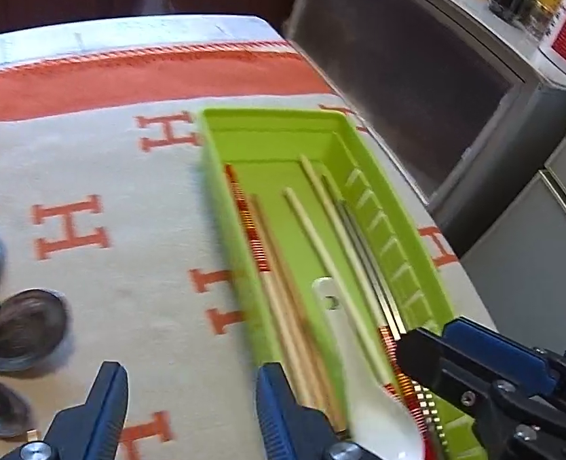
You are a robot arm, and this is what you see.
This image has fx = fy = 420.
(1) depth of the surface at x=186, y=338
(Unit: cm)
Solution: Roughly 22.1 cm
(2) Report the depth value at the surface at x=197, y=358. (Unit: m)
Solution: Roughly 0.216 m
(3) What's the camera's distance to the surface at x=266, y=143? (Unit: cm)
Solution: Roughly 31.3 cm
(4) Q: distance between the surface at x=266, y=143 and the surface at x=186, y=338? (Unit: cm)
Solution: Roughly 16.1 cm
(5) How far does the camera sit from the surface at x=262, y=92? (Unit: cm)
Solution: Roughly 39.0 cm
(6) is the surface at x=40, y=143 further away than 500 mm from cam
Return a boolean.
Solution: False
